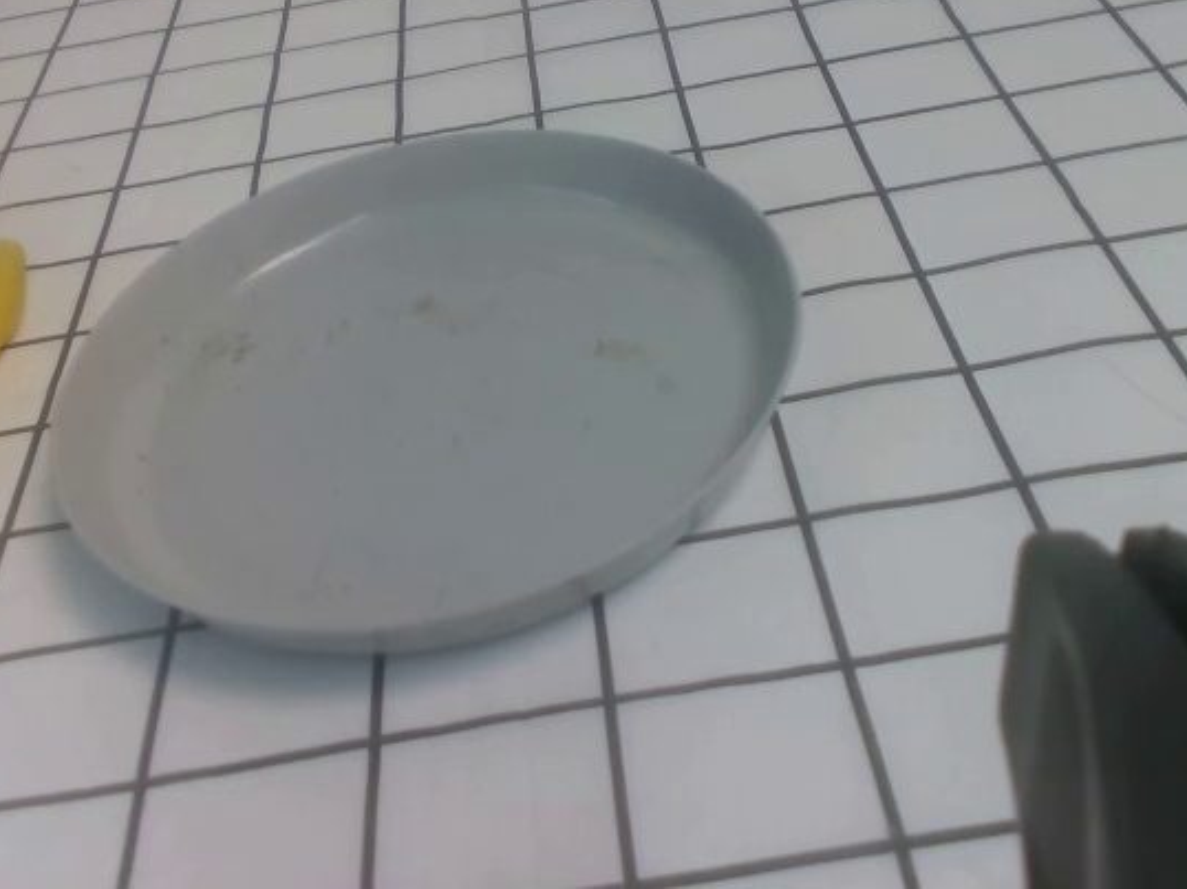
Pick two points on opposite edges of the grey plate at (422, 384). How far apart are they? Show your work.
Real span ≈ 18.8 cm
Opposite edges: (54, 495), (798, 297)
Span in pixels = sqrt((798 - 54)^2 + (495 - 297)^2) = 770 px
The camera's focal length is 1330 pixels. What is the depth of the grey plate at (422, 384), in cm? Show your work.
Distance from the camera = focal length * real span / span in pixels = 1330 * 18.8 / 770 = 32.5 cm
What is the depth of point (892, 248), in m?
0.375
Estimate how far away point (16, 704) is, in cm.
29.5
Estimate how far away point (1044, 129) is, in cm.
40.9
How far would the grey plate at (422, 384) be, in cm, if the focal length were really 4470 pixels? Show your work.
Distance from the camera = focal length * real span / span in pixels = 4470 * 18.8 / 770 = 109.1 cm
